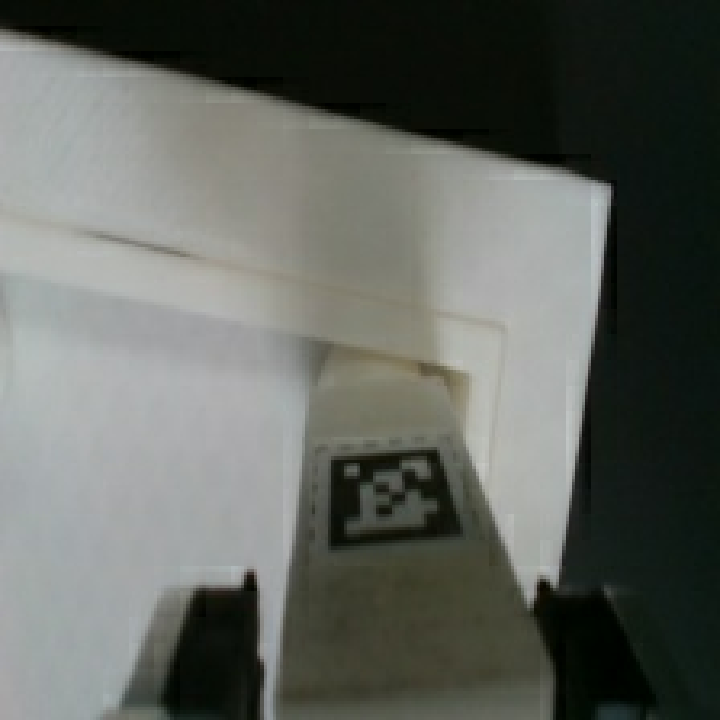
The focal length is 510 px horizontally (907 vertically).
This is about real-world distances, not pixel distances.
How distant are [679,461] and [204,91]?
14.6cm

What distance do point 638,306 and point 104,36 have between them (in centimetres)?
15.1

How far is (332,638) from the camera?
0.058 m

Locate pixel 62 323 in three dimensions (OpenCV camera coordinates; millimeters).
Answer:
(-82, -5, 138)

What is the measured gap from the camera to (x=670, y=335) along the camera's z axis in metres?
0.149

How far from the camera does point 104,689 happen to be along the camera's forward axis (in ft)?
0.510

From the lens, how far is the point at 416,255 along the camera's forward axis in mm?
114

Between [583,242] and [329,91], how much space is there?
67 millimetres

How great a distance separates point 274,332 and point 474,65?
6.8cm

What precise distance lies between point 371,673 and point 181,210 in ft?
0.252

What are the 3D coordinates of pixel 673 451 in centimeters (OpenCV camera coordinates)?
(9.3, 1.7, 15.4)

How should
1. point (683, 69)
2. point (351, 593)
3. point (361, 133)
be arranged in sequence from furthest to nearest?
point (683, 69)
point (361, 133)
point (351, 593)

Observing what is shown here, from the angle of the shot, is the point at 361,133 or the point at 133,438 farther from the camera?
the point at 133,438

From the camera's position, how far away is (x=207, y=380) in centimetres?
14.3

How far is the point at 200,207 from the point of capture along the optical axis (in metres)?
0.111

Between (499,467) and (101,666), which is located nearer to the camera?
(499,467)

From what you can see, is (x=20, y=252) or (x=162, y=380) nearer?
(x=20, y=252)

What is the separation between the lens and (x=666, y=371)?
15.0 centimetres

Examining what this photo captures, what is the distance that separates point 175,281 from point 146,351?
3.4 centimetres

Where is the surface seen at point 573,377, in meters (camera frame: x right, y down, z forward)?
(0.049, 0.003, 0.120)

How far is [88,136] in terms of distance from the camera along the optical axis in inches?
4.27

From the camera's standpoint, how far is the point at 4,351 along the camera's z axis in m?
0.138

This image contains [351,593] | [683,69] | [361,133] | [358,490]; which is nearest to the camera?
[351,593]
